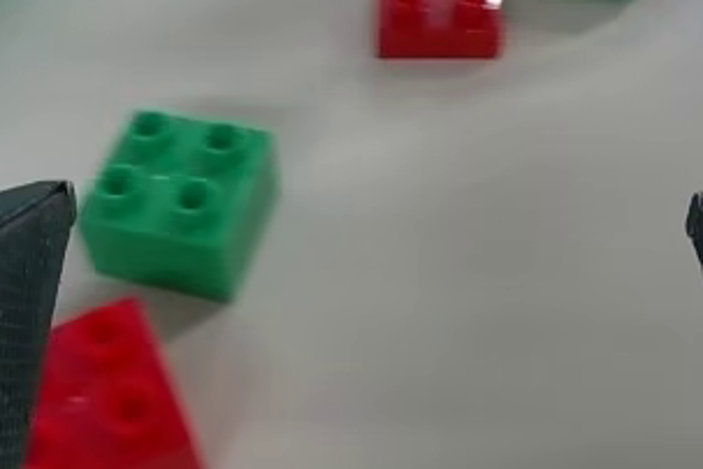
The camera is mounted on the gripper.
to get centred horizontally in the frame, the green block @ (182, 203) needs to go right.
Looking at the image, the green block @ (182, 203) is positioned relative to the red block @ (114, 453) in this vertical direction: up.
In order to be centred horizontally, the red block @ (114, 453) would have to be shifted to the right.
